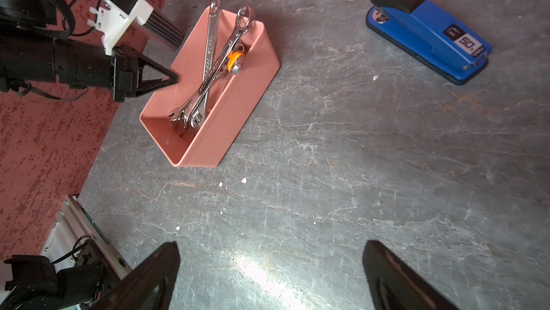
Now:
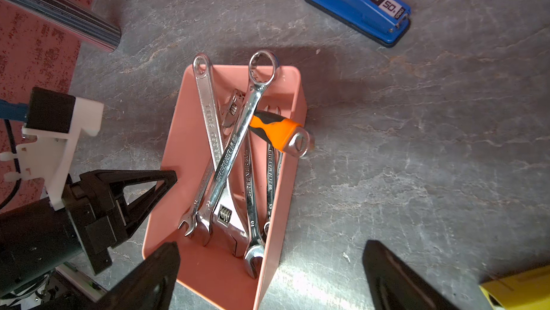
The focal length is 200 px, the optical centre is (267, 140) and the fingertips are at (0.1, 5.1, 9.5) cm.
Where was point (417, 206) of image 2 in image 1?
[475, 265]
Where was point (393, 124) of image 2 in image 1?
[455, 168]
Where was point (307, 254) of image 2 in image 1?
[336, 286]
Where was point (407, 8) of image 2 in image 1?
[488, 47]
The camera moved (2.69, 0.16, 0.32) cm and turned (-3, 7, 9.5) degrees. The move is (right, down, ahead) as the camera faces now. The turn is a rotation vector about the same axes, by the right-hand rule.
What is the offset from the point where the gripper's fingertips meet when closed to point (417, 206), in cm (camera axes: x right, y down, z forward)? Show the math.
In image 1: (475, 265)
Lens distortion: small
With the camera's turn undone = (475, 265) rotated by (3, -7, -9.5) degrees = (440, 209)
Shift in x = 440 - 417 = 23 px
Pixels from centre = 440 - 267 = 173 px
Depth = (focal length * move right - pixels from centre * move ahead) / shift = (200 * 2.69 - 173 * 0.32) / 23 = (538 - 55.36) / 23 = 482.64 / 23 = 21.0 cm
Right of the camera: about 15.8 cm
Down from the camera: about 6.5 cm
From the fingertips = (right, down, depth) - fingertips = (15.8, 6.5, 21.0) - (0.1, 5.1, 9.5) = (15.7, 1.4, 11.5) cm
Between the fingers? no
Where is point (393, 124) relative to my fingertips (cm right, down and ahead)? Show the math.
In image 1: (455, 168)
Lens distortion: small
With the camera's turn undone = (455, 168) rotated by (3, -7, -9.5) degrees = (414, 129)
Shift in x = 414 - 393 = 21 px
Pixels from centre = 414 - 267 = 147 px
Depth = (focal length * move right - pixels from centre * move ahead) / shift = (200 * 2.69 - 147 * 0.32) / 21 = (538 - 47.04) / 21 = 490.96 / 21 = 23.4 cm
Right of the camera: about 14.8 cm
Down from the camera: about -1.7 cm
From the fingertips = (right, down, depth) - fingertips = (14.8, -1.7, 23.4) - (0.1, 5.1, 9.5) = (14.7, -6.8, 13.9) cm
Between the fingers? no
